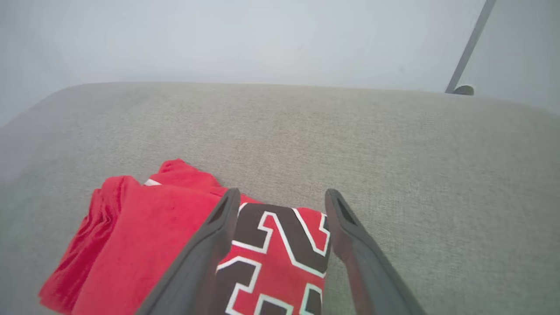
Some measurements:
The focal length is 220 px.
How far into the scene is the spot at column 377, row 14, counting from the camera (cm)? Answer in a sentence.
The depth of the spot at column 377, row 14 is 40.6 centimeters.
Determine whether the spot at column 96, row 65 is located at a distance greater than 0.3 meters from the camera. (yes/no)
yes
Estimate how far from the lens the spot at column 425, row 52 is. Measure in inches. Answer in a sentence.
The spot at column 425, row 52 is at a depth of 17.0 inches.
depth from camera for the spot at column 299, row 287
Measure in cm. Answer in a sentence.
The camera is separated from the spot at column 299, row 287 by 12.7 centimeters.
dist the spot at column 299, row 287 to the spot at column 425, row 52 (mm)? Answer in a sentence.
As the crow flies, the spot at column 299, row 287 to the spot at column 425, row 52 is 511 millimeters.
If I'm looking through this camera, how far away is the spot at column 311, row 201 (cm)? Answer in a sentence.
The distance between the lens and the spot at column 311, row 201 is 21.1 centimeters.
